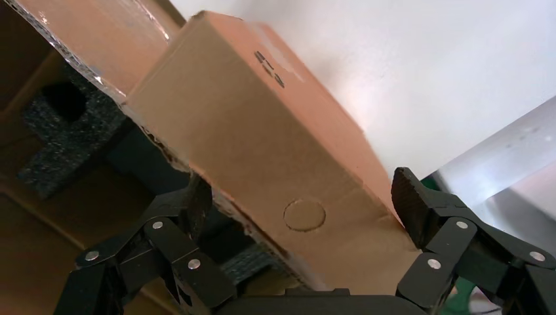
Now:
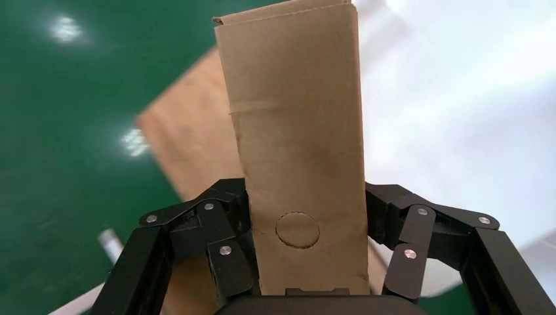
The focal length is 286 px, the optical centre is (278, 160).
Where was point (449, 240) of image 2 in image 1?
on the gripper
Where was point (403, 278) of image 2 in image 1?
on the gripper
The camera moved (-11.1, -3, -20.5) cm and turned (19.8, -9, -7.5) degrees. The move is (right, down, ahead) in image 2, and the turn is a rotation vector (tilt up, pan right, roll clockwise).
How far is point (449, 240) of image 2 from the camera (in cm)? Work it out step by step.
Match in image 1: it moves with the camera, so can't triangulate
Depth by eye ≈ 10.8 cm
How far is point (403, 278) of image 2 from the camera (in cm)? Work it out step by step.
Match in image 1: it moves with the camera, so can't triangulate
Depth by eye ≈ 8.1 cm
